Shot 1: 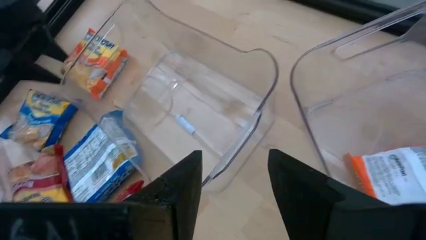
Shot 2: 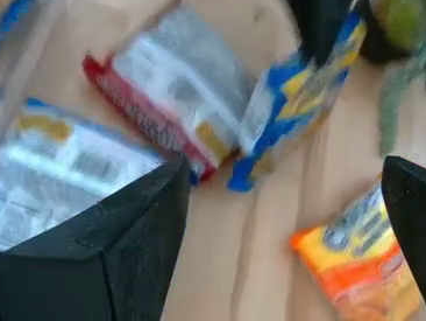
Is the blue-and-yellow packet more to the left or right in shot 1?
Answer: left
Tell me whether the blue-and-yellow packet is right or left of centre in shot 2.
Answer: right
